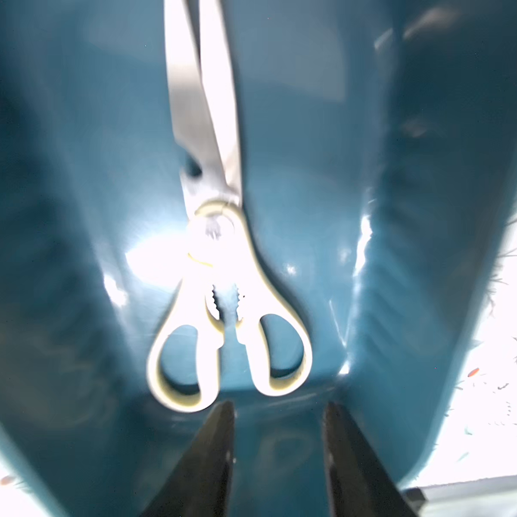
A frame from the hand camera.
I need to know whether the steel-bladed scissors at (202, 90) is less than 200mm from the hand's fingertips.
Yes.
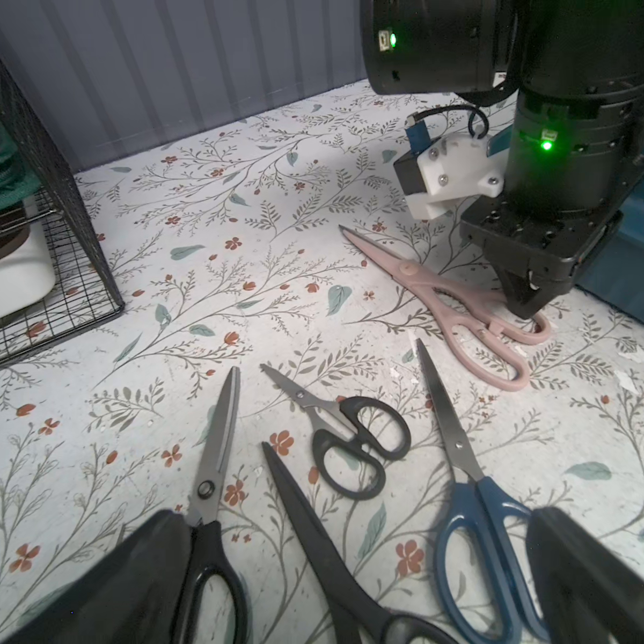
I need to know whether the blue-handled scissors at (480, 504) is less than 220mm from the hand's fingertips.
Yes.
